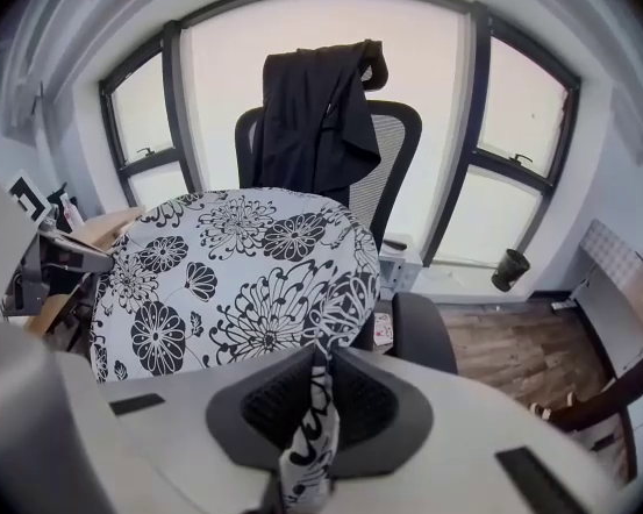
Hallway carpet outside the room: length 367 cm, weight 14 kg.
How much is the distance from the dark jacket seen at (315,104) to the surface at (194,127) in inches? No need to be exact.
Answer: 37
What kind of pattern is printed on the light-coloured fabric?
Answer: Black flowers on white
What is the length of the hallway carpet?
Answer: The hallway carpet is 367 cm long.
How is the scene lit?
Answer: Bright light comes through the large windows behind the chair.
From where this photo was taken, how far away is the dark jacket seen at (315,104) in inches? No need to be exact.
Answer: 13
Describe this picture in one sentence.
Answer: A wide-angle view shows a gripper holding part of a black and white floral cloth in front of an office chair with dark clothing hung over its back, in a room with large windows.
